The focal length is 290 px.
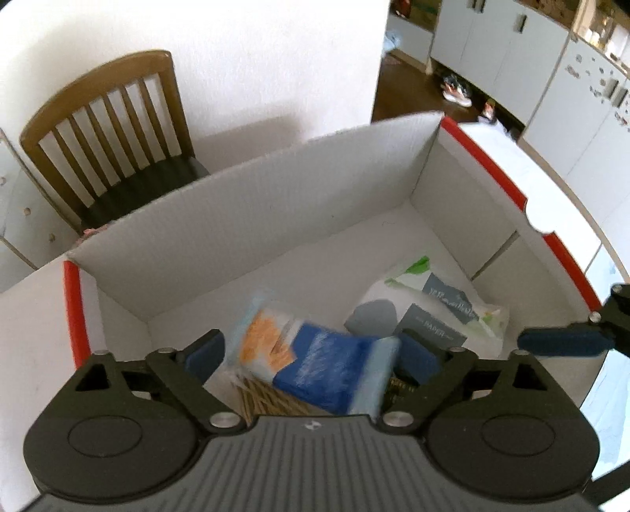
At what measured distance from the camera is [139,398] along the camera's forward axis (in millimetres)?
61

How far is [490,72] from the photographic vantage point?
1.459 m

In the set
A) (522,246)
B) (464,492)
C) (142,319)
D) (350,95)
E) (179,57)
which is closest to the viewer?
(464,492)

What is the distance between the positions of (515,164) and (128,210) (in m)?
0.886

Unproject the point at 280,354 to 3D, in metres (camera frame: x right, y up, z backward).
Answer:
(-0.016, -0.047, -0.143)

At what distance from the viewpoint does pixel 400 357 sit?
125 mm

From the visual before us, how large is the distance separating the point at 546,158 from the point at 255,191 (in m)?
2.113

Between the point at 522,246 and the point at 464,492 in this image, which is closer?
the point at 464,492

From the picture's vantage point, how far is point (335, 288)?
0.242 meters

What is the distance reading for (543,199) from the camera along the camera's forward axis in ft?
1.019

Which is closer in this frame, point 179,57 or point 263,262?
point 263,262

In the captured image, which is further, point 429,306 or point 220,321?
point 220,321

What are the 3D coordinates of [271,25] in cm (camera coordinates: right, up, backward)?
(-11.6, 69.4, -65.2)

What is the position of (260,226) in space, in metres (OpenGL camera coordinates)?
(-0.036, 0.025, -0.202)

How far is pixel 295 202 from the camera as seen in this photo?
0.662 ft

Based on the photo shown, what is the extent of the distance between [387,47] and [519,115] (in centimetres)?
136.7

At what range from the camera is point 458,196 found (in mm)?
219

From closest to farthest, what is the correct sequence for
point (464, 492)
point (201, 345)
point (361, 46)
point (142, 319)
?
point (464, 492) < point (201, 345) < point (142, 319) < point (361, 46)

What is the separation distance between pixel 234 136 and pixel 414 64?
81.05 inches

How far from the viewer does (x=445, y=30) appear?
61.06 inches

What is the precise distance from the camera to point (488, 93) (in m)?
1.582

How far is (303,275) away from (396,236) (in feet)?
0.315

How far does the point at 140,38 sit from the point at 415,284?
846 mm
